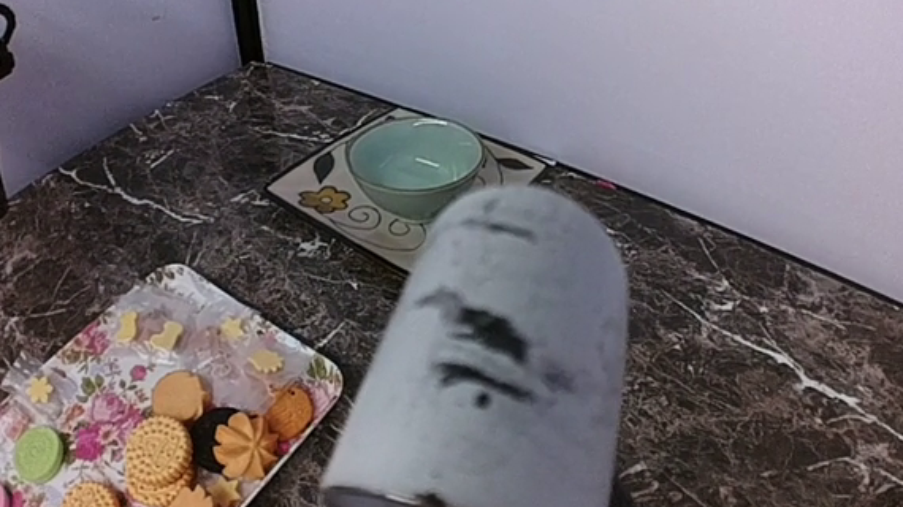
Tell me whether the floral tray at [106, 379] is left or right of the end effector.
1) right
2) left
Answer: 2
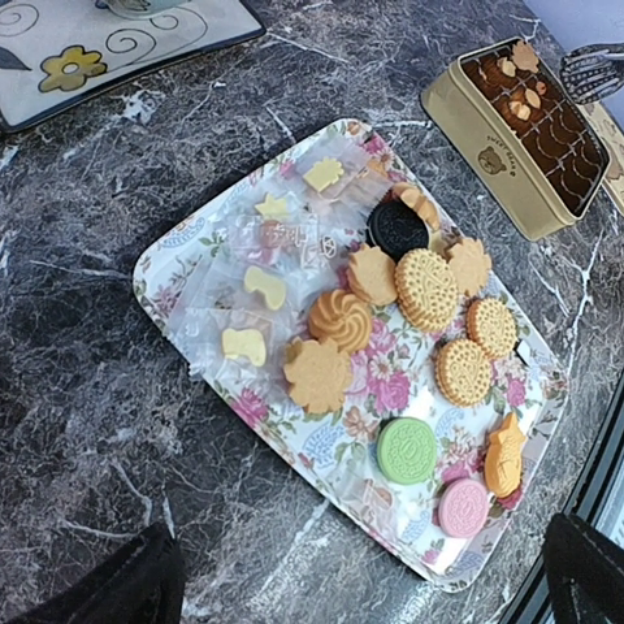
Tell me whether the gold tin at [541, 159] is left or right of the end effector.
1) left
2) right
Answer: 2
